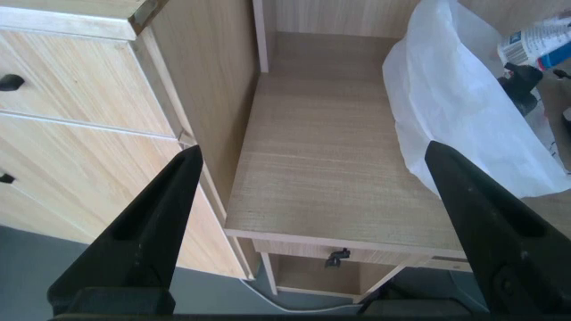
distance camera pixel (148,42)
25.5 centimeters
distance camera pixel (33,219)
88.3 centimeters
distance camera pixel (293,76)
56.5 centimeters
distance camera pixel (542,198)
42.4 centimeters
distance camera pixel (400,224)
40.0 centimeters
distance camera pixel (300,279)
91.6 centimeters
